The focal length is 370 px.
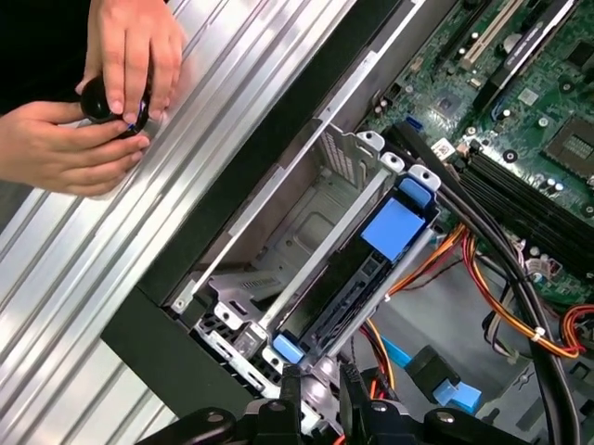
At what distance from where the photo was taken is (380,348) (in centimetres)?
21.8

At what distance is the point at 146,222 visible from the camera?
1.269 feet

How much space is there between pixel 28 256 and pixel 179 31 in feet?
0.974

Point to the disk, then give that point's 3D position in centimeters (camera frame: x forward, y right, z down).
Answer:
(394, 228), at (18.7, 5.0, 0.1)

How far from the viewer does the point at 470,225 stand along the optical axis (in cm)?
25.2

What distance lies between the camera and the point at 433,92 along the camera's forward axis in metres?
0.328

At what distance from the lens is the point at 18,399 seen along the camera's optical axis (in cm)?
39.5

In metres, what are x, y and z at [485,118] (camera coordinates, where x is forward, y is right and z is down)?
(0.318, 0.165, -0.095)

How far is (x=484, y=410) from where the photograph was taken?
0.261 metres

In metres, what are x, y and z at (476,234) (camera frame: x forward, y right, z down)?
(0.252, 0.124, 0.005)

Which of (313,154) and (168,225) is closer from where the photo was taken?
(313,154)

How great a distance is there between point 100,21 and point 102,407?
37.7 centimetres

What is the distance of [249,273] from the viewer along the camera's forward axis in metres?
0.286

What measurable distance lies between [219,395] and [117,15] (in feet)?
1.090

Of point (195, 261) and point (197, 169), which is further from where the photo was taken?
point (197, 169)

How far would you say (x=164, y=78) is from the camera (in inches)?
14.00

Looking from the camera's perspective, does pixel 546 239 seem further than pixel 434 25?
No

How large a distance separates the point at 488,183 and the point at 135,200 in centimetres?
34.6
